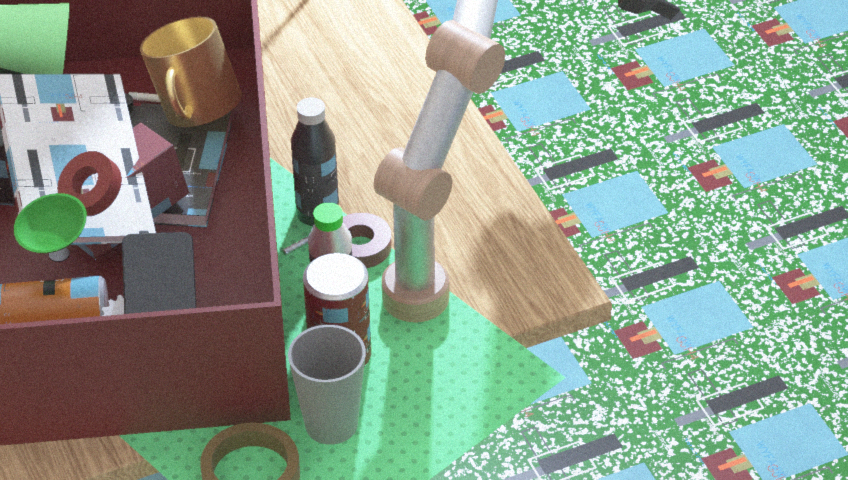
Input: The bowl at (50, 223) to the mug at (191, 71), how far?
Output: Straight line: 28 cm.
Input: The can at (338, 295) to the bottle at (313, 160), how far?
Output: Straight line: 23 cm.
Input: The surface at (267, 279) to the surface at (392, 267), how far?
Output: Straight line: 14 cm.
